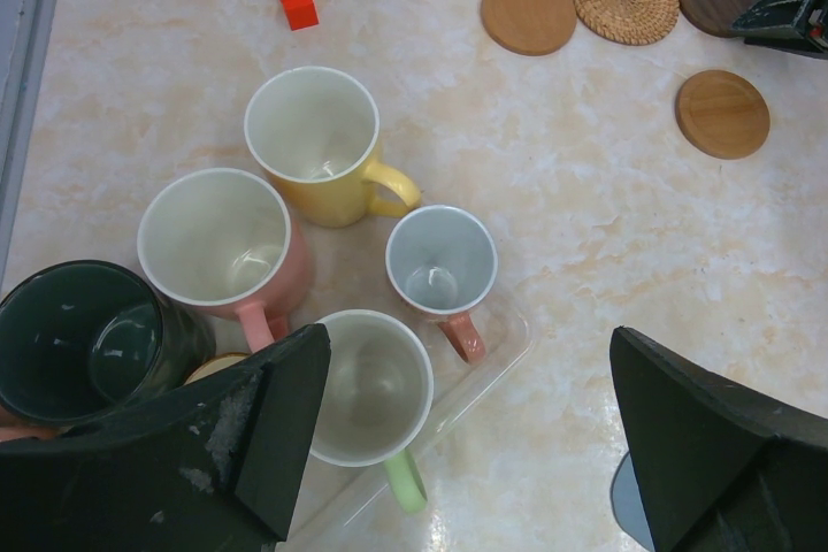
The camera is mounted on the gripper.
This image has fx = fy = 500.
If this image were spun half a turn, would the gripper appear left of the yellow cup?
Yes.
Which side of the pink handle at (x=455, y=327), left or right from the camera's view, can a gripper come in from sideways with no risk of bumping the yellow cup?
Right.
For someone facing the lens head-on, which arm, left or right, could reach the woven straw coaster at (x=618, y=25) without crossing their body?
Left.
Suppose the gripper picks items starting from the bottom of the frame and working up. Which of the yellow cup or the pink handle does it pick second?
The yellow cup.
